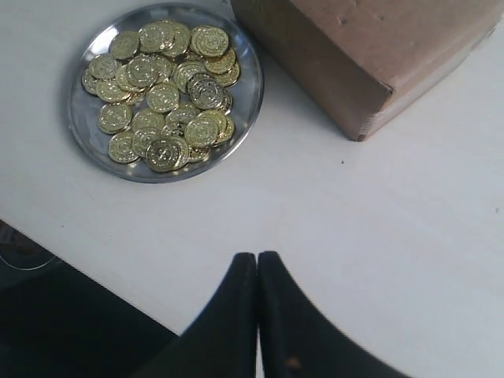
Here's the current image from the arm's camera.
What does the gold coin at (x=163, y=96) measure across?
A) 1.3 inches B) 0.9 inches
A) 1.3 inches
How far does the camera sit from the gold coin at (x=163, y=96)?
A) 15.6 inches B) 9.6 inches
A) 15.6 inches
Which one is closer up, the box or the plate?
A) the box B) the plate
A) the box
